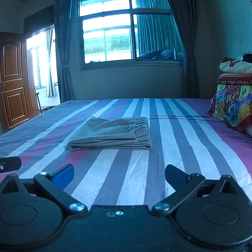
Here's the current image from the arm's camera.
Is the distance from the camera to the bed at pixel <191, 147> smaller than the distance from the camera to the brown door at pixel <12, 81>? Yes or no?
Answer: Yes
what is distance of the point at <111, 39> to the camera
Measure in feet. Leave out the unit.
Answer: 6.7
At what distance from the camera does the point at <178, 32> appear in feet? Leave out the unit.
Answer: 5.3
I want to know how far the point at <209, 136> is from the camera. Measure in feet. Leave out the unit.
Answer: 1.7
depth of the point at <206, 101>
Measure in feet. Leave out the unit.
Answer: 3.8
